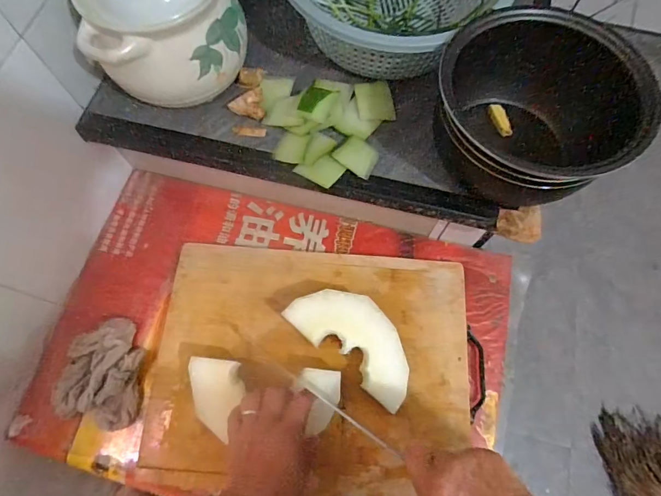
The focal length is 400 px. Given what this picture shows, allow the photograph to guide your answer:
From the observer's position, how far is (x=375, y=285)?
545 mm

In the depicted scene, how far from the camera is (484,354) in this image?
0.546 m

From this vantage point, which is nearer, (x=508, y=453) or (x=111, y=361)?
(x=111, y=361)

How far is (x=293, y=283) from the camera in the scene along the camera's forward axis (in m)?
0.549

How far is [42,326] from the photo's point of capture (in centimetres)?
52.2

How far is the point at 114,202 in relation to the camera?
60.3 centimetres

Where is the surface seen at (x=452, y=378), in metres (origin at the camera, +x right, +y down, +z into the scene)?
(0.157, 0.169, 0.511)

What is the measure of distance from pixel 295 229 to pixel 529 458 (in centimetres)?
105.3

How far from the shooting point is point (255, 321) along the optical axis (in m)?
0.531

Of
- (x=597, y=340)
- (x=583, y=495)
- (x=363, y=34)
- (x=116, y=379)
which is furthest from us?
(x=597, y=340)

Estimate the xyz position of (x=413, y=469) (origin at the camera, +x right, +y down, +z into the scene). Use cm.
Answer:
(7.1, 19.1, 34.0)

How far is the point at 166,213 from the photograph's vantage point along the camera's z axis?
23.74 inches

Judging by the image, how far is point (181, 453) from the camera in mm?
482

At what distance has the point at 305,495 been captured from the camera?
39.4 centimetres

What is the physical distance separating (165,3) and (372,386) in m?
0.486

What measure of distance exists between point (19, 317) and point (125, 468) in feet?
0.747

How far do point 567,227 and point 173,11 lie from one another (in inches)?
49.63

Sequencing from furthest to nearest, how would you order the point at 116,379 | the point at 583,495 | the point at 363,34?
the point at 583,495, the point at 116,379, the point at 363,34

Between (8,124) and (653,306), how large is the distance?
5.474 ft

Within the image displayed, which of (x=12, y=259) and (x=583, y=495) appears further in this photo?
(x=583, y=495)

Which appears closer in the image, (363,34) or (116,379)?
(363,34)

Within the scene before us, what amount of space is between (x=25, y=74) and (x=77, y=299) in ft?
0.956

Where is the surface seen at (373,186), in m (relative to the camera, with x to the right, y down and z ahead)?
(0.053, -0.075, 0.479)
